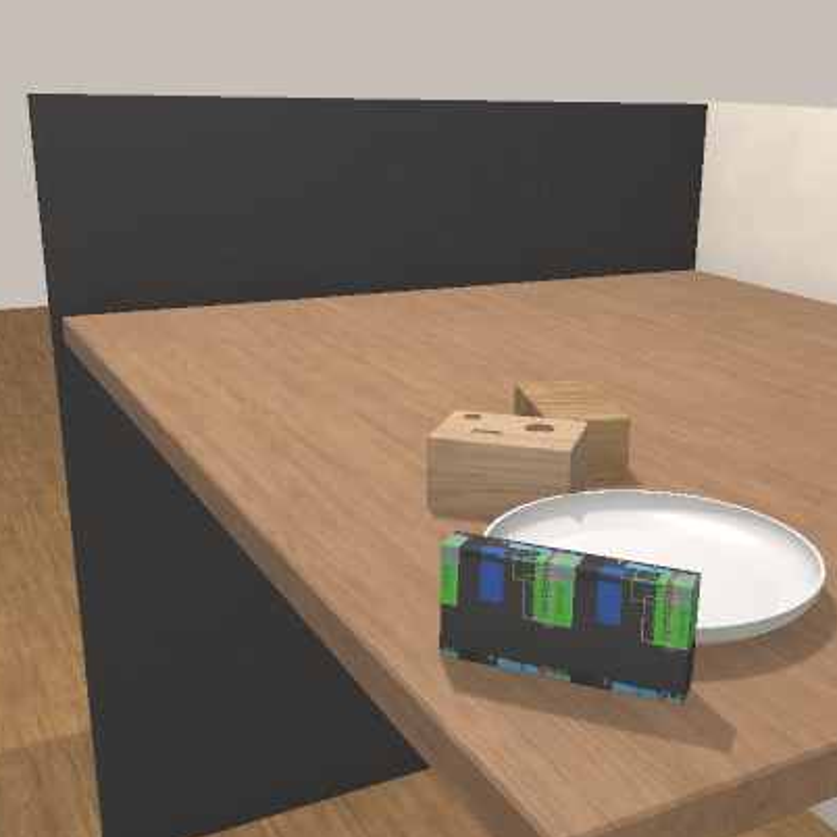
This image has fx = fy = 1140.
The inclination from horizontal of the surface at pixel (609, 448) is 90 deg.
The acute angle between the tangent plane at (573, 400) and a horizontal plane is 0 deg.
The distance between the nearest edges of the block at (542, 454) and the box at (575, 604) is 0.17 meters.
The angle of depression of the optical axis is 17 deg.
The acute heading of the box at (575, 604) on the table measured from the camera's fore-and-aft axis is 65 deg.
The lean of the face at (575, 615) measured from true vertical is 0 deg.
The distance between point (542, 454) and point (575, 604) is 0.21 meters.
